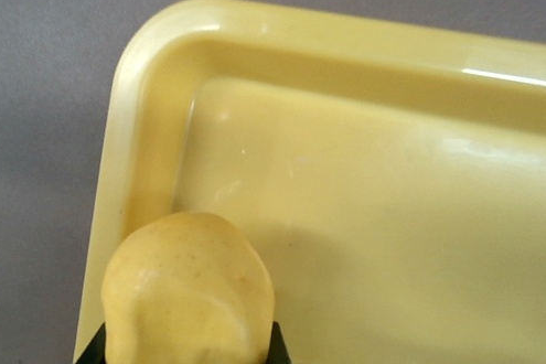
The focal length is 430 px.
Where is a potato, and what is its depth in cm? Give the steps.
Pixel: (188, 300)
Endpoints: (107, 336), (269, 336)
Size in the image = 269 − 107 = 162 px
Actual size ≈ 5.0 cm
Depth = focal length × actual size ÷ size in the image = 430 × 5.0 ÷ 162 = 13.3 cm
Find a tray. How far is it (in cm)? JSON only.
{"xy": [386, 158], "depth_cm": 17.3}
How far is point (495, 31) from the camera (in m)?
0.158
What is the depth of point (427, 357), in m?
0.179
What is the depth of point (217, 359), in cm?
12.7
